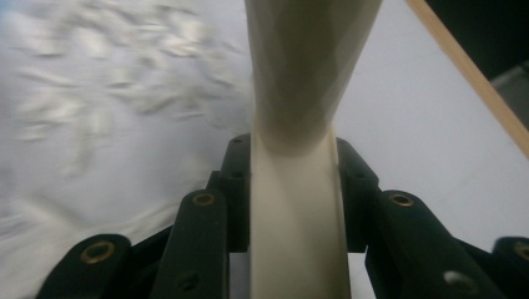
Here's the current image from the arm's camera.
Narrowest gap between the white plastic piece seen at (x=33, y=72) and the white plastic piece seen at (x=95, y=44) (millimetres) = 18
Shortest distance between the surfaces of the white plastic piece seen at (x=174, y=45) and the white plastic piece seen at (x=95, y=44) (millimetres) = 28
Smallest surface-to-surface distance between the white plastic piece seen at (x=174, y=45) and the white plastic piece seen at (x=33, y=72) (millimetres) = 51
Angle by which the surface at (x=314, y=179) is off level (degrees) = 25
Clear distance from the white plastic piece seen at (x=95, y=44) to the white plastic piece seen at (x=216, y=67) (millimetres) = 52
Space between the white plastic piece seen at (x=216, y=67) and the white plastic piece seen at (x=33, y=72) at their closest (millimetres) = 68
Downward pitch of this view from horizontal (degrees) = 57
